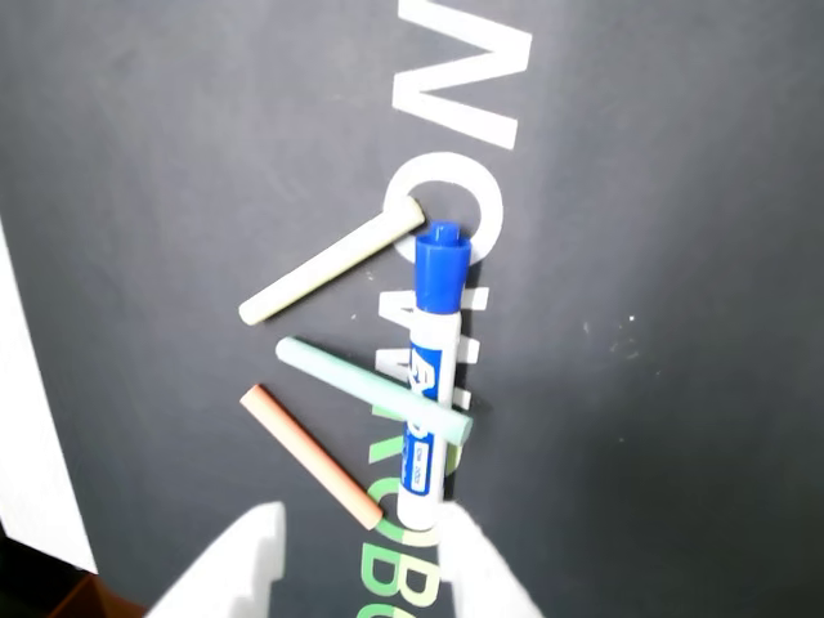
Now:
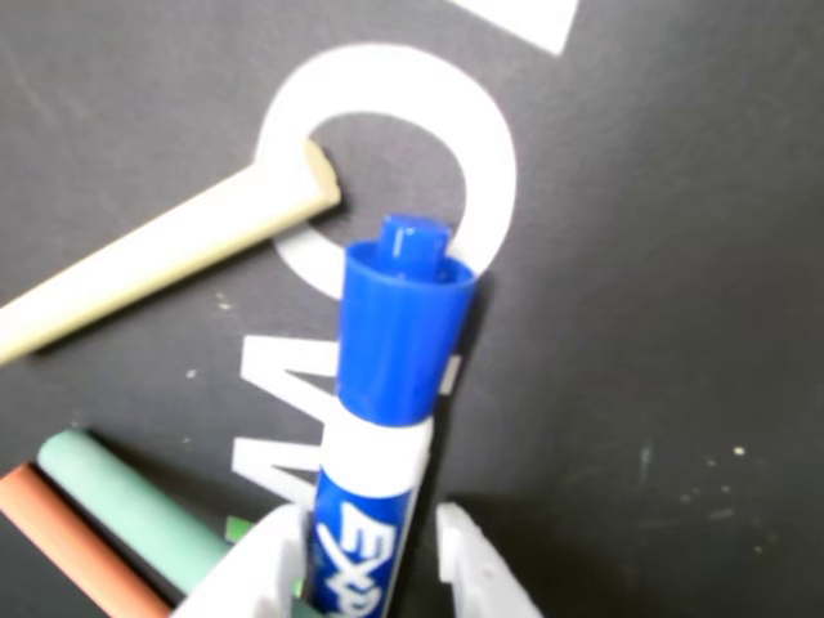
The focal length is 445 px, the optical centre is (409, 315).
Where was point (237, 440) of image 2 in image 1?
[377, 352]
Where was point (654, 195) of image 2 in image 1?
[563, 201]
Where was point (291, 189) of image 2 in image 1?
[405, 219]
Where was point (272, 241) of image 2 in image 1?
[392, 243]
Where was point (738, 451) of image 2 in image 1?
[631, 318]
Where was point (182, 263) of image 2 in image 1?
[356, 257]
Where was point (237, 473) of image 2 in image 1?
[378, 370]
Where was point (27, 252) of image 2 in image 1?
[271, 264]
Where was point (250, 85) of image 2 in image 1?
[381, 176]
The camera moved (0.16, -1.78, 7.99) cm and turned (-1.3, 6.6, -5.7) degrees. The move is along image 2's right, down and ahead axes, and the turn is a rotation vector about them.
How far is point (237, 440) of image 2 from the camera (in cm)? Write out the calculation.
Match in image 1: (377, 352)
Lens distortion: small
Without the rotation = (377, 352) rotated by (1.3, -6.6, 5.7) degrees = (322, 336)
Disparity in y = 336 - 440 = -104 px
Pixels from centre = 336 - 315 = 21 px
Depth = (focal length * move down - pixels from centre * move ahead) / disparity = (445 * (-1.78) - 21 * 7.99) / (-104) = (-792.1 - 167.79) / (-104) = -959.89 / (-104) = 9.2 cm
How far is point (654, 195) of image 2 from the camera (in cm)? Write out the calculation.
Match in image 1: (563, 201)
Lens distortion: small
Without the rotation = (563, 201) rotated by (1.3, -6.6, 5.7) degrees = (519, 207)
Disparity in x = 519 - 654 = -135 px
Pixels from centre = 519 - 409 = 110 px
Depth = (focal length * move right - pixels from centre * move ahead) / disparity = (445 * 0.16 - 110 * 7.99) / (-135) = (71.2 - 878.9) / (-135) = -807.7 / (-135) = 6.0 cm
